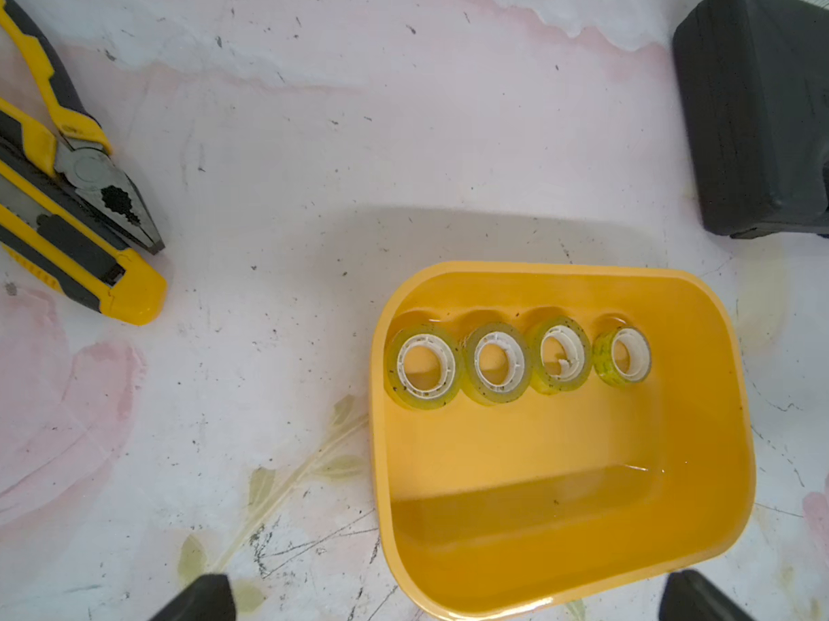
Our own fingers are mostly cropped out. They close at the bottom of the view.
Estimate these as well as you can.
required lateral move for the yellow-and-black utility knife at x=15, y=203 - left
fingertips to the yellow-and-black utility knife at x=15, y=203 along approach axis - 15 centimetres
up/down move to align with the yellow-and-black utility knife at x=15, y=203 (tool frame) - up 5 centimetres
